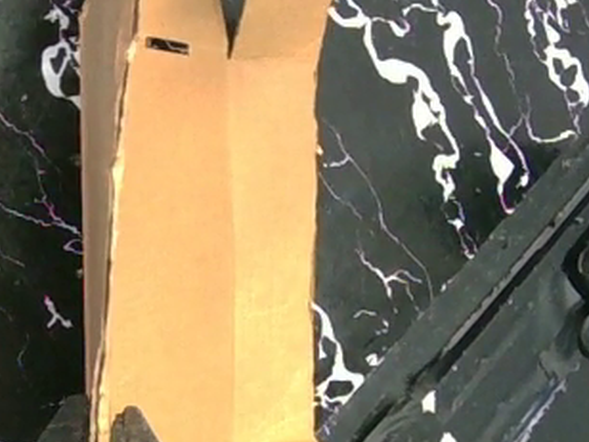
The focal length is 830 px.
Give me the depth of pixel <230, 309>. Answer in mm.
Approximately 332 millimetres
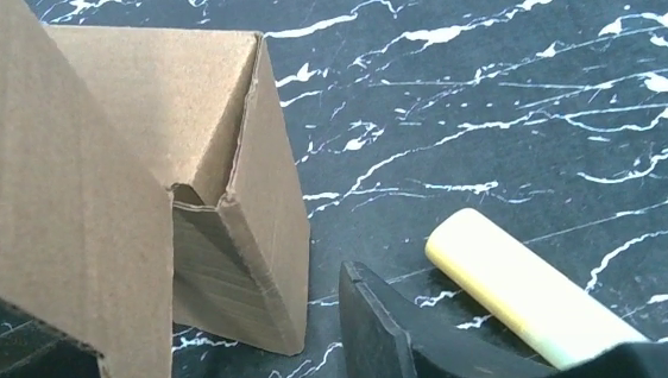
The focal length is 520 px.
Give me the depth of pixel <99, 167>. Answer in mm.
Approximately 76 millimetres
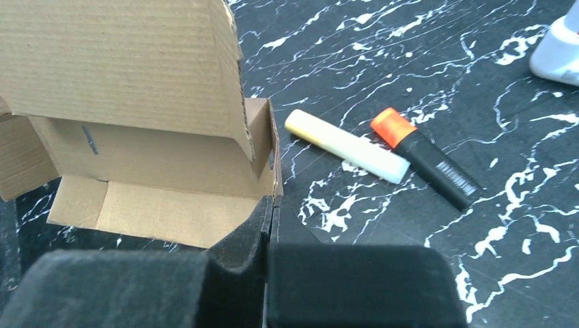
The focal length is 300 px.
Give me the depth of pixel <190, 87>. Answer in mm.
Approximately 152 millimetres
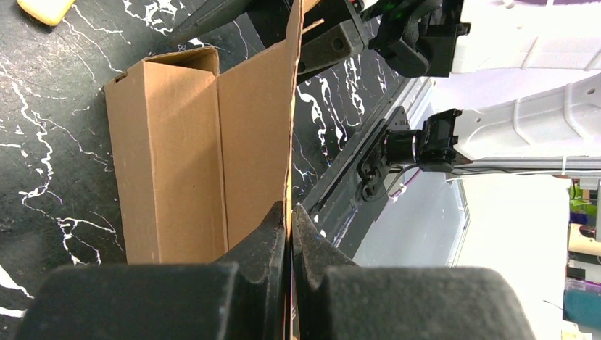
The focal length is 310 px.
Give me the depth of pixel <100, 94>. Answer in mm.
Approximately 243 millimetres
